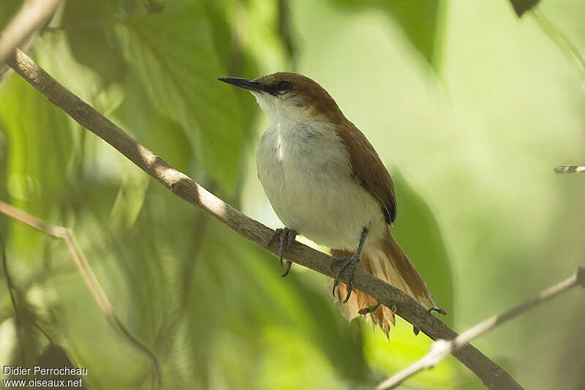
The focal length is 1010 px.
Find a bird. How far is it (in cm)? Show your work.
Position in the image: (330, 190)
Opposite edges: (267, 76), (394, 322)
Span in the image = √((394 - 267)² + (322 - 76)²) = 277 px
Actual span ≈ 11.1 cm
Distance from the camera = focal length × actual span / span in the image = 1010 × 11.1 / 277 = 40.5 cm
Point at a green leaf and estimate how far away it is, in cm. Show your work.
Position in the image: (424, 244)
Opposite edges: (395, 169), (452, 323)
Span in the image = √((452 - 395)² + (323 - 169)²) = 164 px
Actual span ≈ 6.2 cm
Distance from the camera = focal length × actual span / span in the image = 1010 × 6.2 / 164 = 38.2 cm
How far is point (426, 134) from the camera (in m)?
0.56
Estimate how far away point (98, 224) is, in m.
0.41
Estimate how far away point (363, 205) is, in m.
0.41
